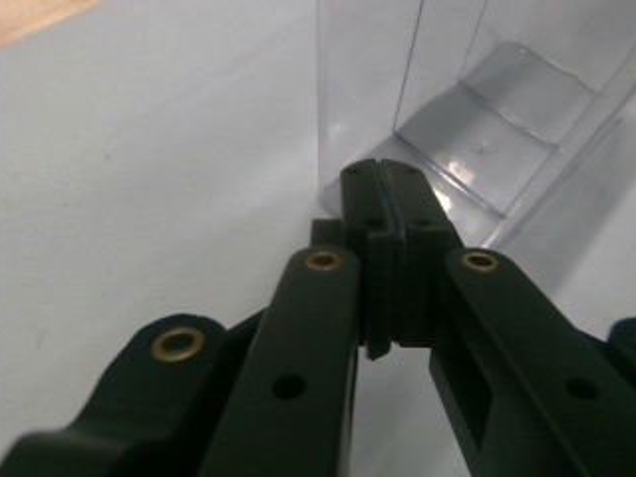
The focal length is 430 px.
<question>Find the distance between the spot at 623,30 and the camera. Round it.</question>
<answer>19 cm</answer>
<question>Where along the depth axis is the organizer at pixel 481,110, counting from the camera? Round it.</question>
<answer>18 cm</answer>
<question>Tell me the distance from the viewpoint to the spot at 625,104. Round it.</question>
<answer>17 cm</answer>
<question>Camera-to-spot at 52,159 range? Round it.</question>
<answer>16 cm</answer>
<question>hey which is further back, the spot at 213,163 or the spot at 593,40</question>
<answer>the spot at 593,40</answer>
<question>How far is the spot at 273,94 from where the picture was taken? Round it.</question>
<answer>18 cm</answer>
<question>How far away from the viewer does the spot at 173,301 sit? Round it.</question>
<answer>13 cm</answer>
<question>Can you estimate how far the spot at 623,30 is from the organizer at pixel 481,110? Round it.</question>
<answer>9 cm</answer>
